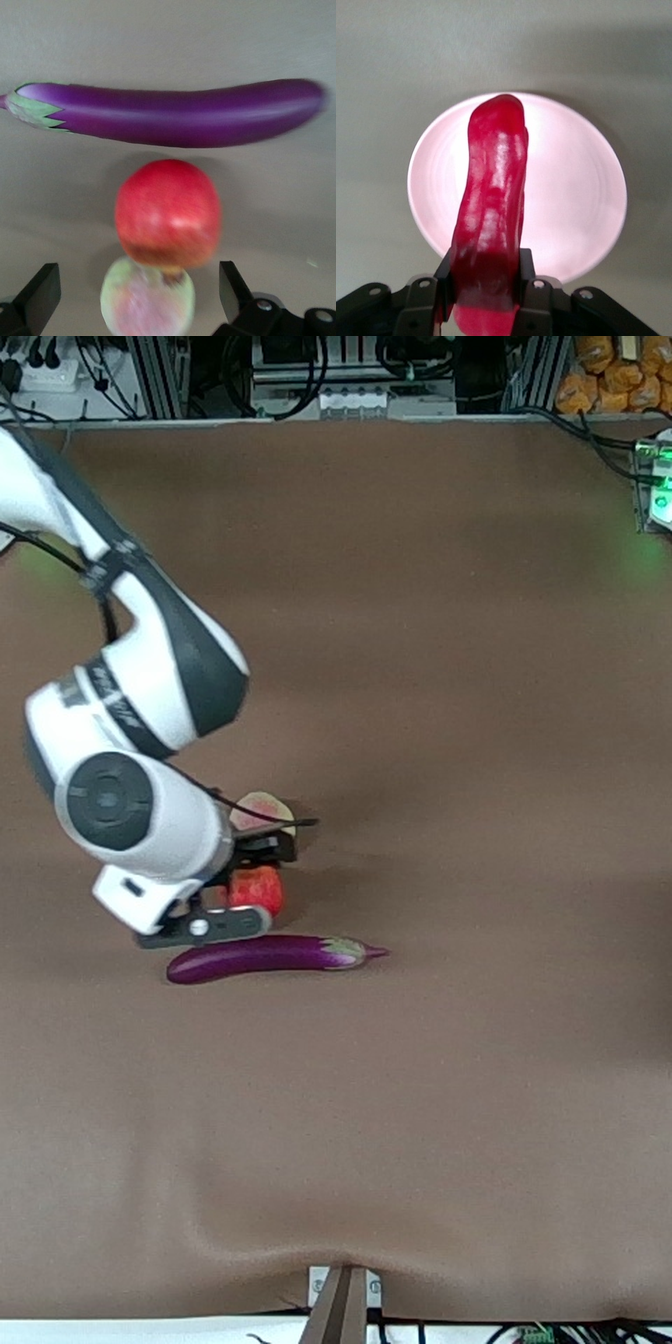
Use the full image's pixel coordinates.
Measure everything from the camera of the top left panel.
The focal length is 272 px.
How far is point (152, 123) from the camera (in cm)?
19.3
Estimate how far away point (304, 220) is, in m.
0.23
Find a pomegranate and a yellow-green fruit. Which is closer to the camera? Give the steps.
Pomegranate: pixel (168, 212), depth ≈ 17.1 cm
Yellow-green fruit: pixel (147, 297), depth ≈ 20.3 cm
Compare the depths: 17.1 < 20.3
Answer: pomegranate
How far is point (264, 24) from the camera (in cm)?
19.2
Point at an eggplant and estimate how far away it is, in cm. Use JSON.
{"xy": [163, 116], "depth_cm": 19.1}
